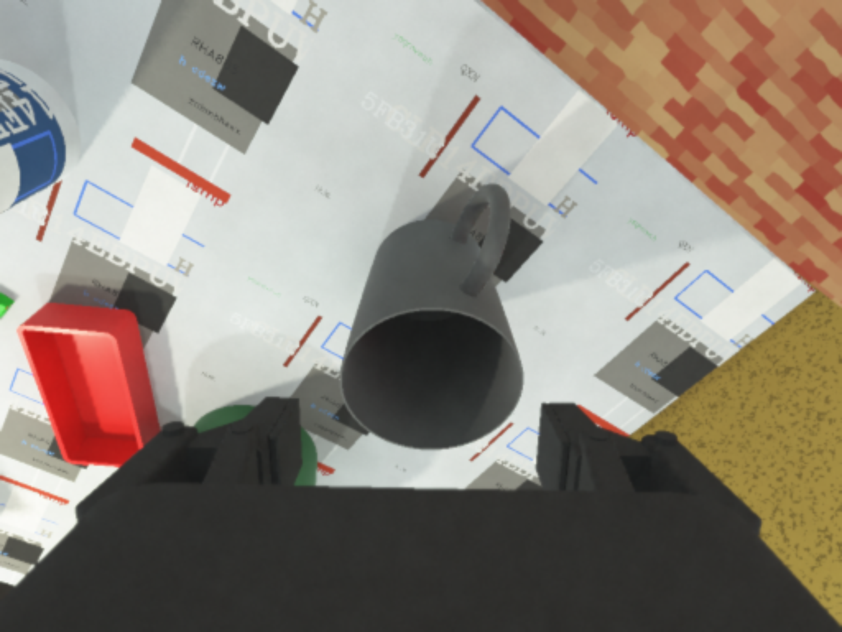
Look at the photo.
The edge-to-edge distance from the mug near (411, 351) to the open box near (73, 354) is 16.9 cm.
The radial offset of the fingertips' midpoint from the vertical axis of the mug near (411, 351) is 6.1 cm.
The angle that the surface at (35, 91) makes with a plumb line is 0 degrees.
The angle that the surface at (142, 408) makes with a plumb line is 1 degree.
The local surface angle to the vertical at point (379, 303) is 3 degrees.
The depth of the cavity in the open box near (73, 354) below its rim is 2.5 cm.
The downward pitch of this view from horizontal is 57 degrees.
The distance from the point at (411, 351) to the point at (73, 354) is 25.2 cm.
